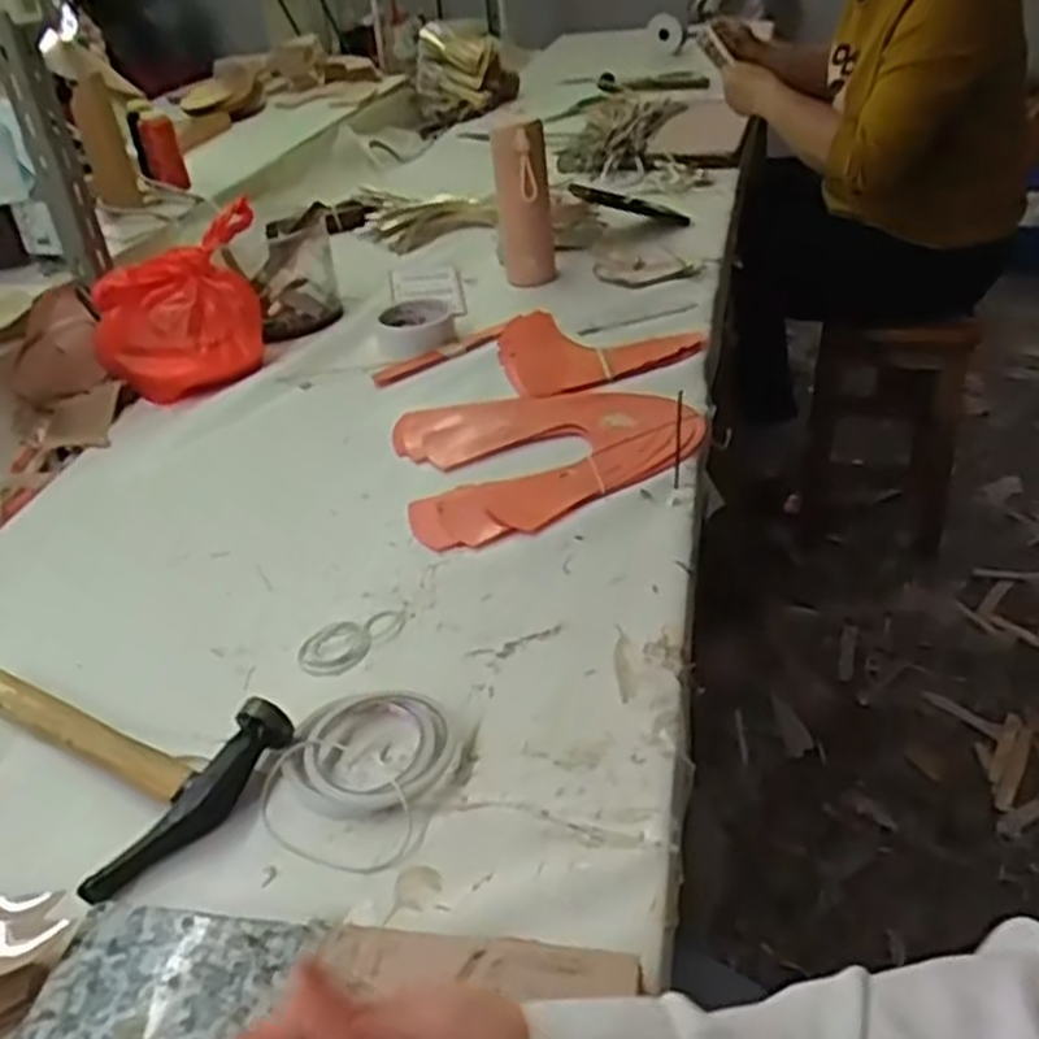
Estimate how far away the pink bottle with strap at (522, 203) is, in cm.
119.8
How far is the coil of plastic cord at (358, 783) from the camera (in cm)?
57.2
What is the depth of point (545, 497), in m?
0.852
